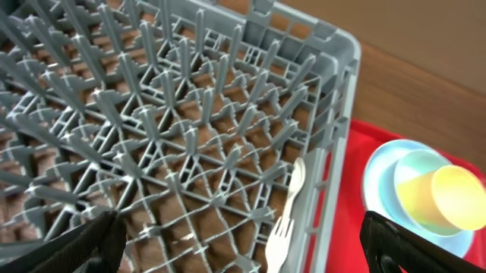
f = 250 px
the white plastic fork at (287, 220) vs the pale mint-green bowl at (411, 164) gripper proximity	The white plastic fork
